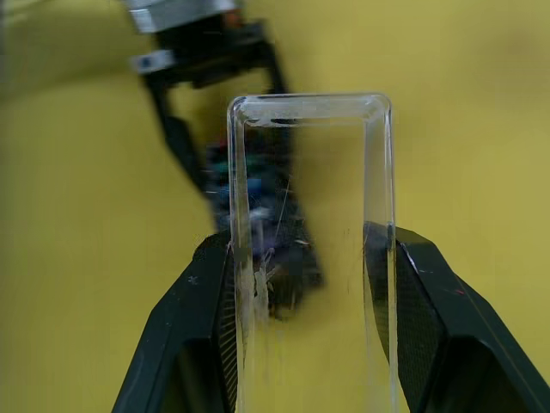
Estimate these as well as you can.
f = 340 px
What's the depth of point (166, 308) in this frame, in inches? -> Estimated at 2.6 inches.
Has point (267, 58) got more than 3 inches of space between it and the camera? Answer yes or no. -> Yes.
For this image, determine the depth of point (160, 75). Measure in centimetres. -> The camera is 18.5 centimetres from point (160, 75).
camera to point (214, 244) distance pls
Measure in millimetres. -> 81 millimetres from the camera.
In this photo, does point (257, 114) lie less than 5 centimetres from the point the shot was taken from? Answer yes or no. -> No.
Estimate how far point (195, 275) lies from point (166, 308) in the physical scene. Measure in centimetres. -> Straight line: 0.9 centimetres.
